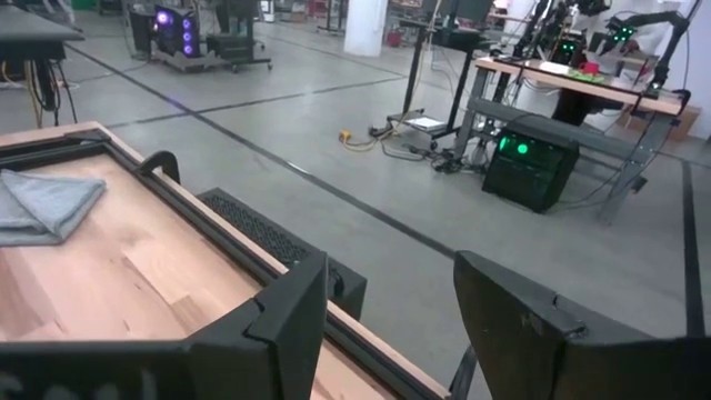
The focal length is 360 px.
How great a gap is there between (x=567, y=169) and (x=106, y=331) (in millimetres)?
2708

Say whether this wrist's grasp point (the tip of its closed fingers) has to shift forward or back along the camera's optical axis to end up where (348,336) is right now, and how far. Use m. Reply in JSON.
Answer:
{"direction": "forward", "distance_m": 0.288}

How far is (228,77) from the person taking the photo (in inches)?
167.48

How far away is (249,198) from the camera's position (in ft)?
7.211

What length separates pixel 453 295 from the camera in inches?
68.04

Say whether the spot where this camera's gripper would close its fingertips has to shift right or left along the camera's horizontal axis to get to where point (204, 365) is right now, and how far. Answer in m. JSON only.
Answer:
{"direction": "left", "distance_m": 0.027}

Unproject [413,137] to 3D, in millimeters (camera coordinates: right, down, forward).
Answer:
(549, -623, 3465)

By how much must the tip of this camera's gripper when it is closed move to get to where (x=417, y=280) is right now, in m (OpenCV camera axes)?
(0.288, 0.368, 1.670)

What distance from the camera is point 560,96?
9.155 ft

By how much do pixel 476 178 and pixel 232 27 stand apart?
3.486 meters

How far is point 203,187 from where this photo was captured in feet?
7.330

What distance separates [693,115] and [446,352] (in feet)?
16.560

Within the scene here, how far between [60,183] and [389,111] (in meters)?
3.675

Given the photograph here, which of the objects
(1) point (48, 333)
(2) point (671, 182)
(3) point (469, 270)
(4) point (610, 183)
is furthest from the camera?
(2) point (671, 182)

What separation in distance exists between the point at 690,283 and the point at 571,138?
1075 mm

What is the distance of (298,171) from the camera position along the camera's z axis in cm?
256.9

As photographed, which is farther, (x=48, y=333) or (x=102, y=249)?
(x=102, y=249)

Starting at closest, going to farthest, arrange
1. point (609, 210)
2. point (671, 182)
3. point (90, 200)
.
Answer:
point (90, 200)
point (609, 210)
point (671, 182)

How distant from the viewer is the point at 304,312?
77mm

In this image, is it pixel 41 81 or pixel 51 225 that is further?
pixel 41 81

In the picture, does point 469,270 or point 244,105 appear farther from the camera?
point 244,105

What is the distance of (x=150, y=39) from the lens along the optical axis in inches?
170.26

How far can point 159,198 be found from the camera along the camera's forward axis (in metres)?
0.587

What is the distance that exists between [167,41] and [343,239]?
3714mm

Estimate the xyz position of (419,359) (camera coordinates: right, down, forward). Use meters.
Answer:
(0.245, 0.613, 1.400)

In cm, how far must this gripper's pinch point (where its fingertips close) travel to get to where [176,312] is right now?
38.5

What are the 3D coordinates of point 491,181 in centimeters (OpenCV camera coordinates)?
(101.2, -15.4, 270.0)
